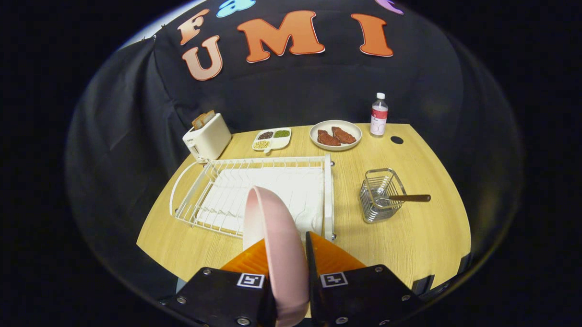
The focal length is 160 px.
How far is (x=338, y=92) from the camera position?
1.921 ft

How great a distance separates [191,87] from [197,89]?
0.171ft

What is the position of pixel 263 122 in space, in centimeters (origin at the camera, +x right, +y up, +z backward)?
(-14.3, 24.6, -77.5)

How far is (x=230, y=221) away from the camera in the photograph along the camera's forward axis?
359 mm

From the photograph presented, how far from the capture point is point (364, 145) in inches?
19.46

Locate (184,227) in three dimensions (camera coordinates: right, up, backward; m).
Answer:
(-0.326, -0.220, -0.359)

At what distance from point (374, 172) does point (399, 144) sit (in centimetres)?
30.1

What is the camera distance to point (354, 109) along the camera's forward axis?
2.056ft

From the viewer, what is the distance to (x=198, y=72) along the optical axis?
22.76 inches

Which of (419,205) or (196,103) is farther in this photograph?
(196,103)

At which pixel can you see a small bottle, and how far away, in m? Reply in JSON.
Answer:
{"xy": [378, 114], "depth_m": 0.454}

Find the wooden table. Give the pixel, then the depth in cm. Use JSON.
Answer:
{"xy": [411, 239], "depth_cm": 22.7}

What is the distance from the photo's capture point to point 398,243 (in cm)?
23.4

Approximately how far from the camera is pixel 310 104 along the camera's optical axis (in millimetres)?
657

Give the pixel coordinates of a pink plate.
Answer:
[273,239]

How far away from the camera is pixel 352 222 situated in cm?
30.6

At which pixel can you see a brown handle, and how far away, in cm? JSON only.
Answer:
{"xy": [407, 198], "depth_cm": 20.0}

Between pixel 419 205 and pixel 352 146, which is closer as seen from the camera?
pixel 419 205

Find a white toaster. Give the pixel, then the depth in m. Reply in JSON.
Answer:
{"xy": [207, 137], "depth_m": 0.513}

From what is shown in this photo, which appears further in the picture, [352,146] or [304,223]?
[352,146]

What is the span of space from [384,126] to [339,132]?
170mm

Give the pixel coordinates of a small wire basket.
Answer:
[378,195]

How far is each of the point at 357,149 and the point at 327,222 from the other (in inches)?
13.67
